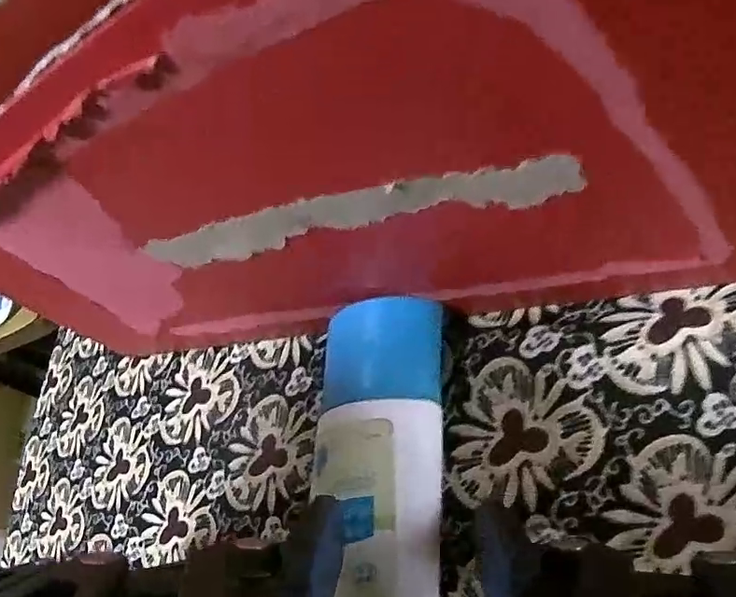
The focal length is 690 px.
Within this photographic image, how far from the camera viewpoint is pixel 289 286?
192 millimetres

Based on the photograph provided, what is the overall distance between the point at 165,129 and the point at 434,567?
115 millimetres

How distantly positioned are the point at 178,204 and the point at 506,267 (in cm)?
7.8

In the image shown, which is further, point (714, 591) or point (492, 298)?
point (492, 298)

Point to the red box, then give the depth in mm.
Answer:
(500, 63), 102 mm

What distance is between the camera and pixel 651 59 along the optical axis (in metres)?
0.09

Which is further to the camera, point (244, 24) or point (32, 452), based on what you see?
point (32, 452)

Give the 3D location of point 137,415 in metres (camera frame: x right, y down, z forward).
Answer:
(-0.095, 0.047, 0.272)

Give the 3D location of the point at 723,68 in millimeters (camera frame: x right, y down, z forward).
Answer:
(53, -36, 92)

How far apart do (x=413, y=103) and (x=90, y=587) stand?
89 mm

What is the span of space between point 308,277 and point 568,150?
86 millimetres

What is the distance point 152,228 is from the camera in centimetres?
17.0

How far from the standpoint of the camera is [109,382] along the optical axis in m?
0.30

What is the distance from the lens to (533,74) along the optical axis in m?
0.10

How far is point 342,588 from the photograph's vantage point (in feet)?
0.51

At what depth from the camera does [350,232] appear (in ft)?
0.52

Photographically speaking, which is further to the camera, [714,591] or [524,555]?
[524,555]

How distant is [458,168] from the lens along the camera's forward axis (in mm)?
129
